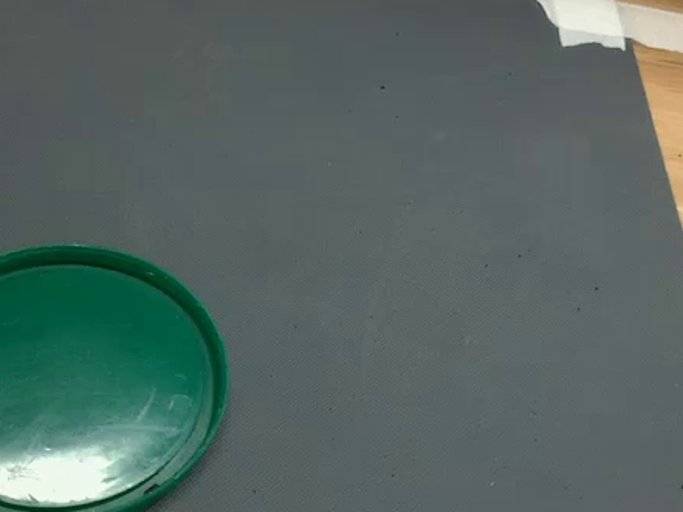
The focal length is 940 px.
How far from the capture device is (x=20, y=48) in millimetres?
340

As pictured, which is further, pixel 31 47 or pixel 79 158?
pixel 31 47

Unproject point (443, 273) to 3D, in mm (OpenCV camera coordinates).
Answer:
(34, 6, 309)

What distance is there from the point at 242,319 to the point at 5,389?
7.0 centimetres

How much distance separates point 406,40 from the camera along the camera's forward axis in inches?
15.45

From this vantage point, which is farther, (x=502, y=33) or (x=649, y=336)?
(x=502, y=33)

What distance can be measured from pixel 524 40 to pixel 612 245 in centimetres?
11.7

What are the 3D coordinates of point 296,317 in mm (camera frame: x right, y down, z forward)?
(-14, 19, 284)

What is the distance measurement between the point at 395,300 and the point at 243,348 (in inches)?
2.09

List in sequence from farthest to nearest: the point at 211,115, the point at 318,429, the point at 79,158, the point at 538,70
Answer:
the point at 538,70, the point at 211,115, the point at 79,158, the point at 318,429

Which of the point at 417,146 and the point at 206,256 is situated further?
the point at 417,146

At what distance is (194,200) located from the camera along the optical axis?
1.008 feet

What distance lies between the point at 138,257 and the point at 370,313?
0.238ft

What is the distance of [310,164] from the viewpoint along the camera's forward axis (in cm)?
33.1

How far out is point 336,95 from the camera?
0.359 metres

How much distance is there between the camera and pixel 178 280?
0.275 meters

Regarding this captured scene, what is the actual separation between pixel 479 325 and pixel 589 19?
0.648ft

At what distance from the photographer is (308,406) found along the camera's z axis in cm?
26.4

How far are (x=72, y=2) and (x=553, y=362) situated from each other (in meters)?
0.225

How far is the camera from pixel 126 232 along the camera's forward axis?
292 mm

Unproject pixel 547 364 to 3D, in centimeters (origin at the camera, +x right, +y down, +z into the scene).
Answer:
(6.4, 3.4, 29.2)

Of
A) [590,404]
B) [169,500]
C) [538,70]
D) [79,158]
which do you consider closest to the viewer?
[169,500]

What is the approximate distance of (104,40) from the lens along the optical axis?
1.155ft
